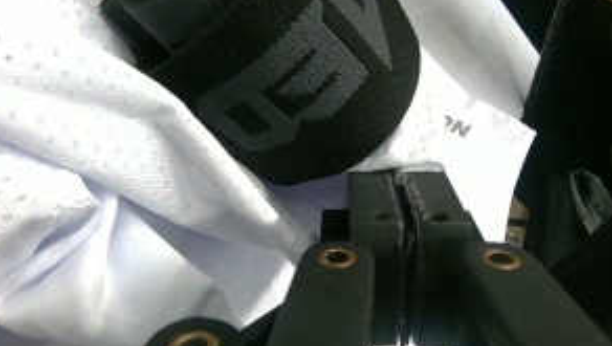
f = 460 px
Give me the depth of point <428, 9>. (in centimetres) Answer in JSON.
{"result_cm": 26.2}

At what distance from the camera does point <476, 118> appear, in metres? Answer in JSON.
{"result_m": 0.234}

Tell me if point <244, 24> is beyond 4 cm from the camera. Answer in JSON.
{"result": true}

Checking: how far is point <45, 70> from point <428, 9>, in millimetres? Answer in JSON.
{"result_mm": 236}

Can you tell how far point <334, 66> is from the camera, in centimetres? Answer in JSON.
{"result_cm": 8.3}

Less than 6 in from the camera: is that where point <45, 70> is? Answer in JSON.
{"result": true}

